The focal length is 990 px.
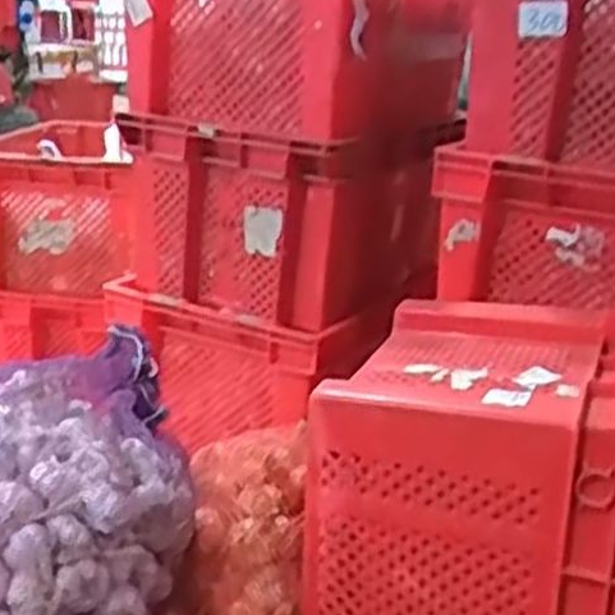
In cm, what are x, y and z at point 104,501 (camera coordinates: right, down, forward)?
(-19.7, 18.8, 94.8)

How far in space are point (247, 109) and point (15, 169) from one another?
32.47 inches

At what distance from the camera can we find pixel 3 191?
2.297 meters

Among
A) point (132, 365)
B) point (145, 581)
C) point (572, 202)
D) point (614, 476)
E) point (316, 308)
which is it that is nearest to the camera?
point (614, 476)

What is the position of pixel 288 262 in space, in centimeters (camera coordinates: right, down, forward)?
(-3.3, -7.5, 166.9)

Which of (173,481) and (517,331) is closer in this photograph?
(173,481)

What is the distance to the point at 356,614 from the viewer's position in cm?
102.8

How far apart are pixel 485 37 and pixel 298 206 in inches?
15.16

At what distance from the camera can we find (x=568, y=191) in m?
1.446

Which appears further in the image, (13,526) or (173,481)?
(173,481)

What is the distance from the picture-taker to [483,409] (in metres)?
0.935

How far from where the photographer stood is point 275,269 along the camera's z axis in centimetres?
166.7

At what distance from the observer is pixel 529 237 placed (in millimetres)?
1525

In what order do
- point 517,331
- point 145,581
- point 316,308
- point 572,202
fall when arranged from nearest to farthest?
point 145,581, point 517,331, point 572,202, point 316,308

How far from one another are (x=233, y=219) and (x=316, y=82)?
27.5 centimetres

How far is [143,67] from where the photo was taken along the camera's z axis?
5.644ft

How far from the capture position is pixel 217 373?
70.86 inches

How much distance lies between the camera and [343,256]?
66.94 inches

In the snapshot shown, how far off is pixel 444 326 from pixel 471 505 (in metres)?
0.390

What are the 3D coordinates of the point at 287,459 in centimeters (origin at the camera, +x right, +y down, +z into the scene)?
(-2.6, 19.0, 123.1)

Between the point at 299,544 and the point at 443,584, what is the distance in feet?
0.577

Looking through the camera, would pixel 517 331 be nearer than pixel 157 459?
No

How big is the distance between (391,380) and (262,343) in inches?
23.44
